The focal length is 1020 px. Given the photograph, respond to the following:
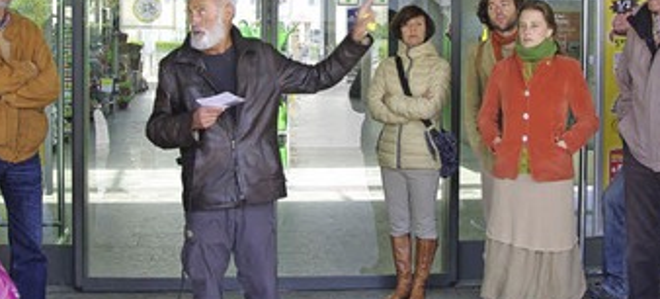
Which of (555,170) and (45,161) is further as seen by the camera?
(45,161)

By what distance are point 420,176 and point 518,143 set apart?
0.81 metres

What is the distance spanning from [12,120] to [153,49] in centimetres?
157

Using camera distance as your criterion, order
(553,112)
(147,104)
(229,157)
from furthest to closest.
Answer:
(147,104) → (553,112) → (229,157)

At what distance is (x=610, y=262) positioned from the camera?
18.0ft

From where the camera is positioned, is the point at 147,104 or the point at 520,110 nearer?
the point at 520,110

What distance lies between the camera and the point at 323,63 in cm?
425

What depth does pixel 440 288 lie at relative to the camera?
620cm

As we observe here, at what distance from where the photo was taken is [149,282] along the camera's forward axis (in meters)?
6.00

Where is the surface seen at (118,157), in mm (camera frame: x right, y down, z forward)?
(-1276, 48, 6088)

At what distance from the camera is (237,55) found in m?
4.19

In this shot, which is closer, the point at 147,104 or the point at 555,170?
the point at 555,170

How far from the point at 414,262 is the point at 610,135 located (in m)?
1.35

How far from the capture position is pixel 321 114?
625 cm

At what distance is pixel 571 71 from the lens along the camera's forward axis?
490 cm

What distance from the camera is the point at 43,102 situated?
468 cm

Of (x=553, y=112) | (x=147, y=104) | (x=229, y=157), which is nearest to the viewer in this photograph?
(x=229, y=157)

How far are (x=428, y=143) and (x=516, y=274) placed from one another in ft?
3.00

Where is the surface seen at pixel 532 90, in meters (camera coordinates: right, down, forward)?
(0.95, -0.28, 4.88)

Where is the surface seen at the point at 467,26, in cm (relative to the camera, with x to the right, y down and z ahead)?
(83, -74, 620)

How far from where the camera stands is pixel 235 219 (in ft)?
13.8

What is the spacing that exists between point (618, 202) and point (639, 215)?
627mm

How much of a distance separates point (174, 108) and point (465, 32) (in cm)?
252
